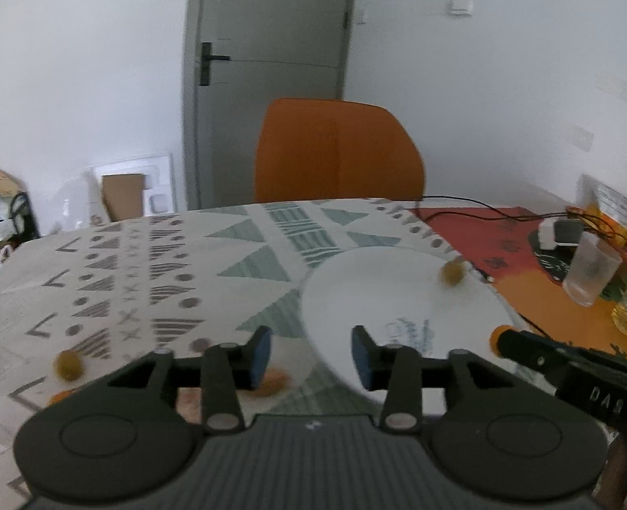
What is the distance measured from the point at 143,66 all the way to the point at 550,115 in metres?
1.688

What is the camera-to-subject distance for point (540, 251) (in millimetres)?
482

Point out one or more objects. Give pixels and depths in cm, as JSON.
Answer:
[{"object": "grey door", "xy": [270, 62], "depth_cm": 135.6}, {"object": "orange chair", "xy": [336, 152], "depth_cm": 76.9}]

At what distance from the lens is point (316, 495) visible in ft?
0.127

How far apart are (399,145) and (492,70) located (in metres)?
0.452

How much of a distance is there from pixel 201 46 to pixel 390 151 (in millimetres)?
1149

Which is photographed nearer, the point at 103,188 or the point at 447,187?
the point at 447,187

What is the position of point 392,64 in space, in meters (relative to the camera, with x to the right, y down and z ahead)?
(0.364, -0.876, 1.160)

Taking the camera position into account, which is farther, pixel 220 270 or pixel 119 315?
pixel 220 270

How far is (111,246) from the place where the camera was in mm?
349

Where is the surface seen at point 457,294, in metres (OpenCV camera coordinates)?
(0.155, 0.042, 0.300)

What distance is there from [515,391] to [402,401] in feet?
0.103

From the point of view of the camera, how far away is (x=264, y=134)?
0.641 m

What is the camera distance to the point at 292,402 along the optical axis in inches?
8.17

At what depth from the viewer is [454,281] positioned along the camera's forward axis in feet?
0.994

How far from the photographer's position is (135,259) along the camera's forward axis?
12.99 inches

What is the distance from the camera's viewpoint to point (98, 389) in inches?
2.33

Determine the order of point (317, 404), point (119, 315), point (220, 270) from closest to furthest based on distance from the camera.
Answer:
point (317, 404) → point (119, 315) → point (220, 270)
